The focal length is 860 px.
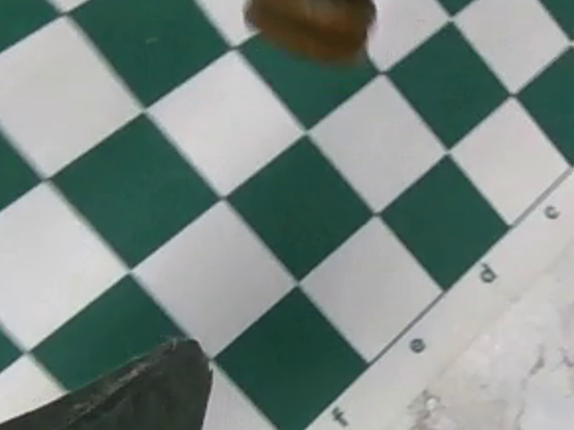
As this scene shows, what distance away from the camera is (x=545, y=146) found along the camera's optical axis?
322 millimetres

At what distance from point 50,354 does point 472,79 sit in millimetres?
172

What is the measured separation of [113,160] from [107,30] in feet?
0.14

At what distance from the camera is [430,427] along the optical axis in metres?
0.29

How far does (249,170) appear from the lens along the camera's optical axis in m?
0.30

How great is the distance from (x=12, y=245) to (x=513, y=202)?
168mm

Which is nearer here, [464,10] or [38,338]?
[38,338]

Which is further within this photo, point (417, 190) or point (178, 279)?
point (417, 190)

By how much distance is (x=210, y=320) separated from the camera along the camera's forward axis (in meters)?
0.29

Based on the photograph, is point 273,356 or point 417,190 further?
point 417,190

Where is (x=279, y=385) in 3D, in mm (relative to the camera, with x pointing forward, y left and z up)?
(286, 2, -56)

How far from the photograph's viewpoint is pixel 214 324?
0.29m

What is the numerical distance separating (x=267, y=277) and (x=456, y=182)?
3.05 inches

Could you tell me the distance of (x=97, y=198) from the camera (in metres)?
0.29

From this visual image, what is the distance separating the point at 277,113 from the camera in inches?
11.97

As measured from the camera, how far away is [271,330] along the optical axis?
0.29m

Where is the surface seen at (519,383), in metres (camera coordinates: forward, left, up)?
(0.302, -0.084, -0.062)

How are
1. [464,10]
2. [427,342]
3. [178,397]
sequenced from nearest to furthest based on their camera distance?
[178,397]
[427,342]
[464,10]

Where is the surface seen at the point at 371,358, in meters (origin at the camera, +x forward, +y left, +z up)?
(0.293, -0.029, -0.049)

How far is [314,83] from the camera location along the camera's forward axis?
1.012 feet

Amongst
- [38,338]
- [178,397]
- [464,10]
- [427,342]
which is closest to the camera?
[178,397]

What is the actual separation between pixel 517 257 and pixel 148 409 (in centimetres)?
20.8

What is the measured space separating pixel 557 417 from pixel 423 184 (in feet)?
0.33
